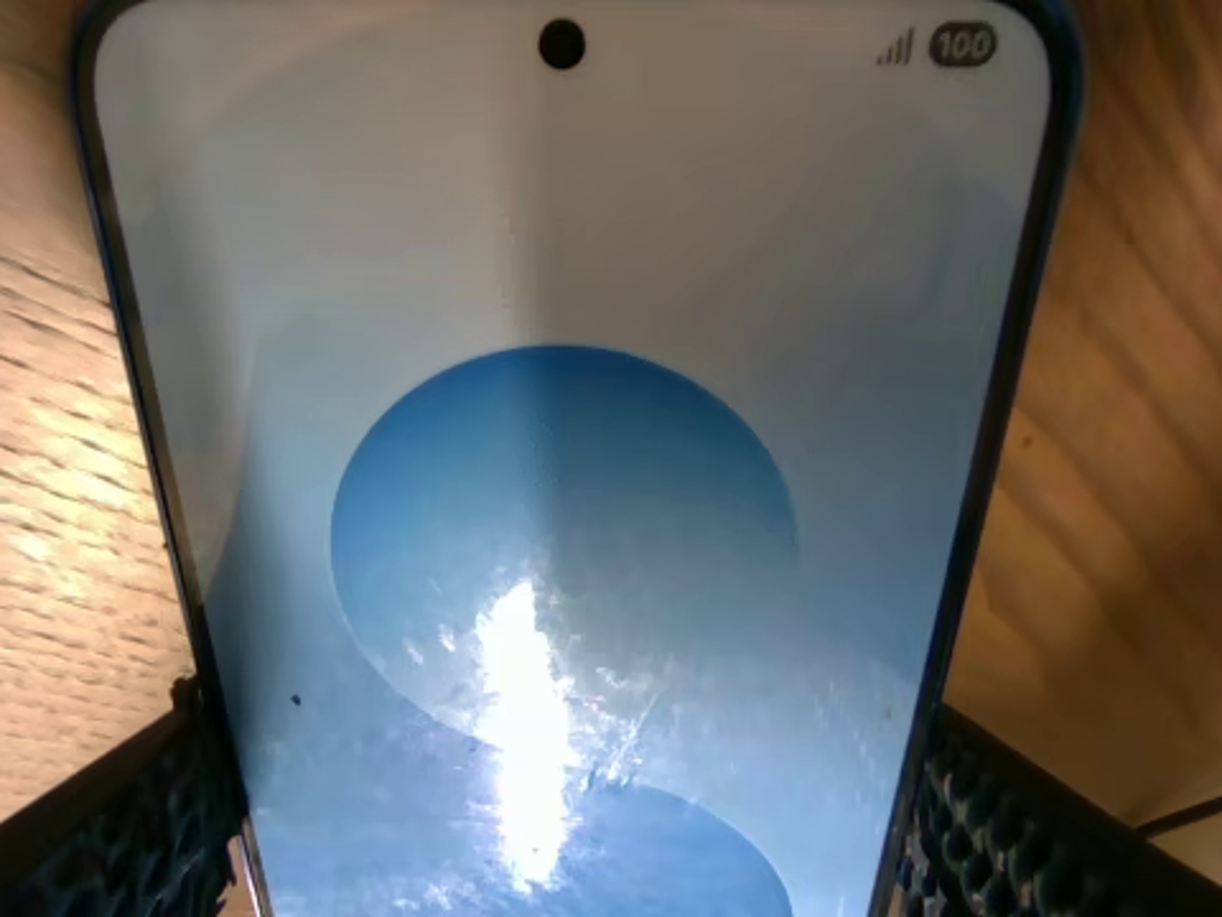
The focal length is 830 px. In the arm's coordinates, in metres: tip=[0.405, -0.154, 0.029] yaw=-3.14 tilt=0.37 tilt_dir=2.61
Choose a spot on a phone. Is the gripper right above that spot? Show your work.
Phone: pixel (574, 263)
Where the gripper would land: (564, 752)
Gap right in the image ~ 0.002 m
Gap up in the image ~ 0.057 m
Image right, in the arm's axes = (cos(yaw), sin(yaw)) = (cos(-3.14), sin(-3.14)) = (-1.000, -0.002)
Image up, in the arm's axes = (-sin(yaw), cos(yaw)) = (0.002, -1.000)
Move = gap right * image right + gap up * image up = 0.002 * (-1.000, -0.002) + 0.057 * (0.002, -1.000) = (-0.002, -0.057) m
Target = tip + move = (0.405, -0.154) + (-0.002, -0.057) = (0.403, -0.211) m
Distance to move = sqrt((-0.002)**2 + (-0.057)**2) = 0.057 m
Lined up (within 0.02 m)? 0.057 >= 0.02, so no
